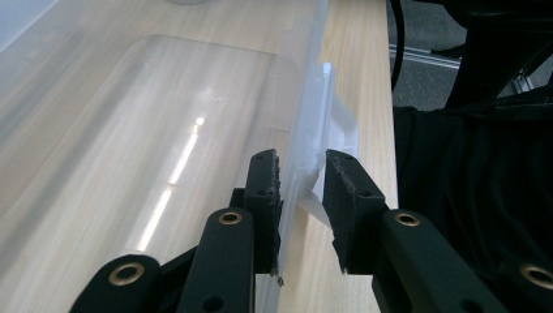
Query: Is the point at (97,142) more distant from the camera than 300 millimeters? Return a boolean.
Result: false
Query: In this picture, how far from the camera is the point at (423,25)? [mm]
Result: Its depth is about 1391 millimeters.
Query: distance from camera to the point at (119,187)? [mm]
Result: The camera is 204 millimeters from the point at (119,187).
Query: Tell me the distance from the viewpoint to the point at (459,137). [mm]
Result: Looks like 322 millimeters.
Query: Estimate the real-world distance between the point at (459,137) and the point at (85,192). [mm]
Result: Estimated: 369 millimeters.
